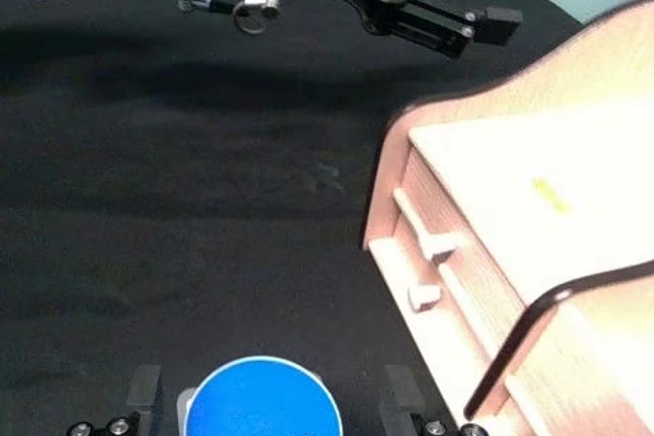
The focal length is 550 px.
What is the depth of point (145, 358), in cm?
26.5
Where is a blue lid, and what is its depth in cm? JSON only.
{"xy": [265, 431], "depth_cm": 18.4}
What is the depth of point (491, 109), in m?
0.26
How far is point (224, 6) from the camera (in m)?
0.34
